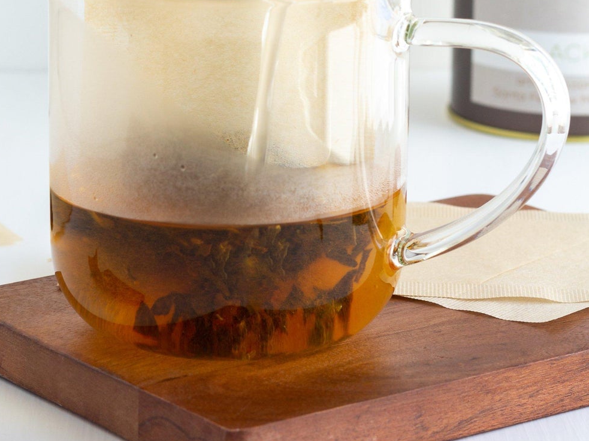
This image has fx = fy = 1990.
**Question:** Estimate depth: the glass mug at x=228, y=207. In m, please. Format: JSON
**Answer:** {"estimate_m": 0.426}

